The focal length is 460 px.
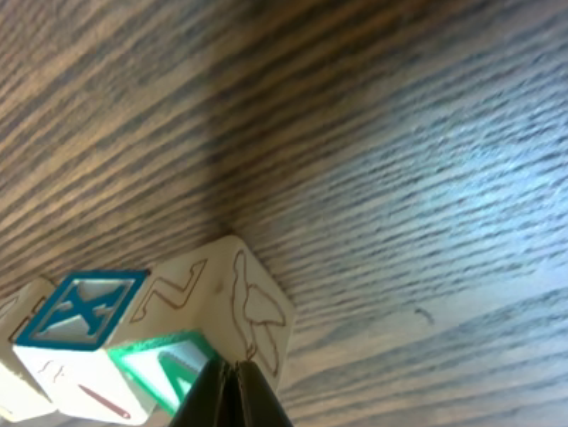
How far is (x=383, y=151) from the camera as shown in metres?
0.09

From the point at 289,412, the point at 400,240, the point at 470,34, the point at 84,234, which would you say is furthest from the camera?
the point at 289,412

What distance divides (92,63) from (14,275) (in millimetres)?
89

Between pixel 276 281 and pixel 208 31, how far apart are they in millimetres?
63

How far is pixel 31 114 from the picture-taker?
10.4 cm

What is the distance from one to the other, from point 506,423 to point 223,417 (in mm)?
96

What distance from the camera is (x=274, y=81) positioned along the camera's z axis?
8.9 cm

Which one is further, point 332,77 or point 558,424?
point 558,424

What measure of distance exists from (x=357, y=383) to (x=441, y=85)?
0.295 ft

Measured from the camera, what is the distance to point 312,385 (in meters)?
0.14

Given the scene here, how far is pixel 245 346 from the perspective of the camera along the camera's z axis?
0.333 ft

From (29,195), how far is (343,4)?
0.313 feet

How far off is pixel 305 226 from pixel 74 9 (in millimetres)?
67

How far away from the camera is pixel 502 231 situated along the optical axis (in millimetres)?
98

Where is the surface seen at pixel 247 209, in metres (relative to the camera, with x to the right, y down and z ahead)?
(-0.009, -0.001, 0.108)

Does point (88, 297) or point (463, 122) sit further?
point (88, 297)

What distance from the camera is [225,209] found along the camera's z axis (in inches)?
4.29

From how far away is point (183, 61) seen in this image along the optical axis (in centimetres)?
8.9

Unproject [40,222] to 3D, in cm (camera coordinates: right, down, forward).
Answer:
(-7.1, 0.2, 12.5)

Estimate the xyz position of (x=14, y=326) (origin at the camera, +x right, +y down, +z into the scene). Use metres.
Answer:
(-0.079, 0.033, 0.126)

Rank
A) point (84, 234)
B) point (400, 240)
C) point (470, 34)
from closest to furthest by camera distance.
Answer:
point (470, 34) < point (400, 240) < point (84, 234)

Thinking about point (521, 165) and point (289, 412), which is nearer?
point (521, 165)

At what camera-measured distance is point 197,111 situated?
0.10 metres
